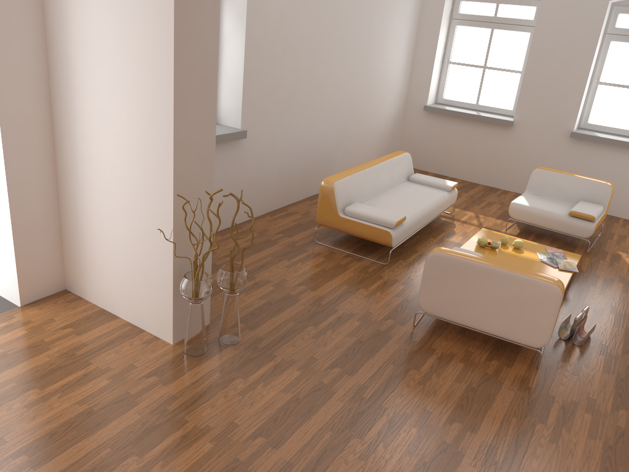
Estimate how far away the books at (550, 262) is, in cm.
515.8
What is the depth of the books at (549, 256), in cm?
526.4
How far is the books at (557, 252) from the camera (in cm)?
539.2
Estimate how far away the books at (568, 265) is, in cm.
508.9
